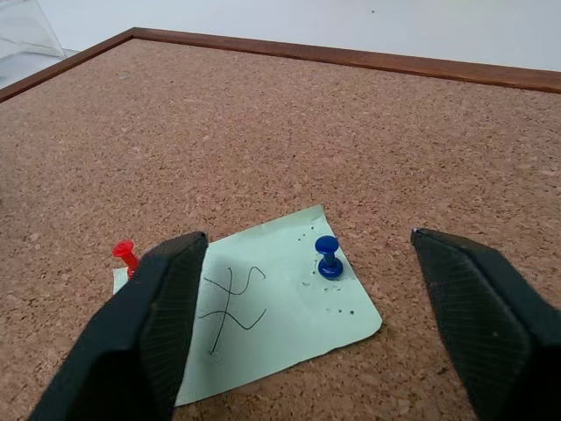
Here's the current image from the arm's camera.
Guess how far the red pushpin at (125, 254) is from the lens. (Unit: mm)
~109 mm
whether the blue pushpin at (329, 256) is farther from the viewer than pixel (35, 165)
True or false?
false
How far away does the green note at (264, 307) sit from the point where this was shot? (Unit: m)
~0.102 m
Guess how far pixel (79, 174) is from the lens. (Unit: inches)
~6.5 in
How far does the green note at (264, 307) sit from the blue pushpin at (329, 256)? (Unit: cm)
~2.4 cm
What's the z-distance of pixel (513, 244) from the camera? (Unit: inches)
~4.2 in
